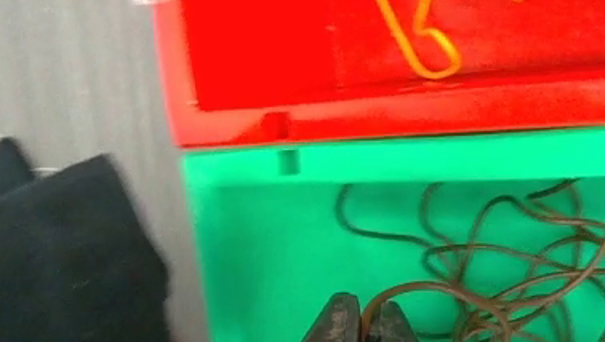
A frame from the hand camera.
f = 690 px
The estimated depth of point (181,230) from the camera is thirty-one centimetres.
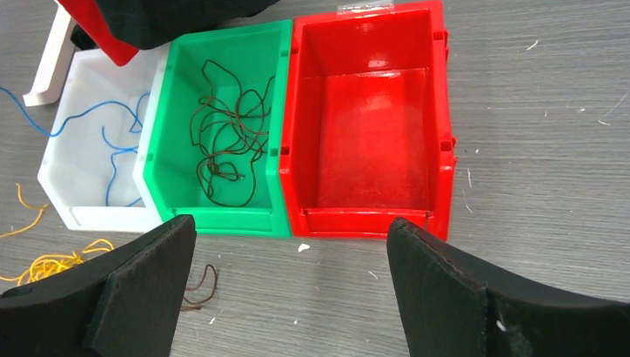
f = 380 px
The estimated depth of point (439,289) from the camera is ten centimetres.
